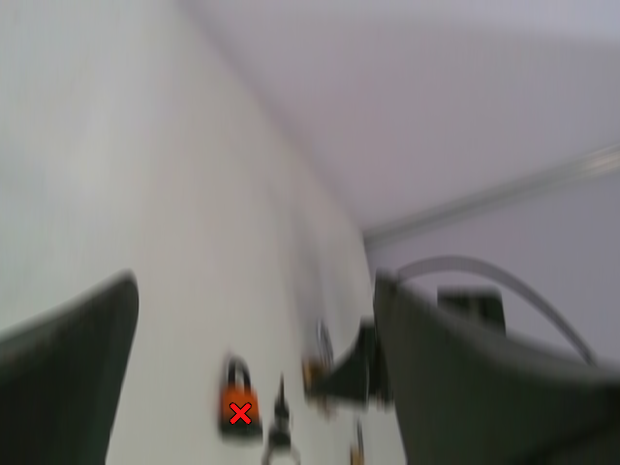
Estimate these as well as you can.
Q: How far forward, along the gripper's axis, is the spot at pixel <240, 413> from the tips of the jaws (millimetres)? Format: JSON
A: {"result_mm": 31}
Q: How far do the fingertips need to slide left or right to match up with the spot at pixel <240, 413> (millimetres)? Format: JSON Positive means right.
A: {"right_mm": -16}
